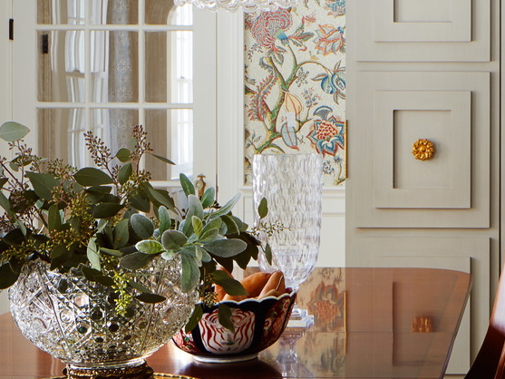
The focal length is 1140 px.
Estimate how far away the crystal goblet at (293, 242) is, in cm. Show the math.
Endpoints: (289, 153), (289, 327)
True size ≈ 37.2 cm
Size in pixels = 327 - 153 = 174 px
Distance = focal length · true size / size in pixels = 1140 · 37.2 / 174 = 243.7 cm
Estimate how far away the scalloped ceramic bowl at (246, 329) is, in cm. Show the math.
Endpoints: (171, 339), (290, 318)
True size ≈ 21.9 cm
Size in pixels = √((290 - 171)² + (339 - 318)²) = 121 px
Distance = focal length · true size / size in pixels = 1140 · 21.9 / 121 = 206.3 cm
